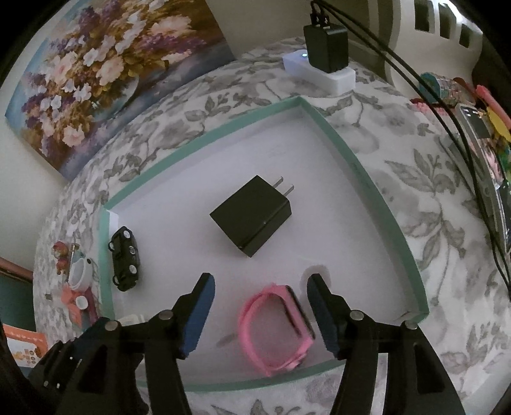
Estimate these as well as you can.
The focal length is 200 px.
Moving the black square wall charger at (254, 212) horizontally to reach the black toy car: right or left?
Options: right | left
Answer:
left
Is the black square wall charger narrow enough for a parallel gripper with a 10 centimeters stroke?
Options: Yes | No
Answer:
Yes
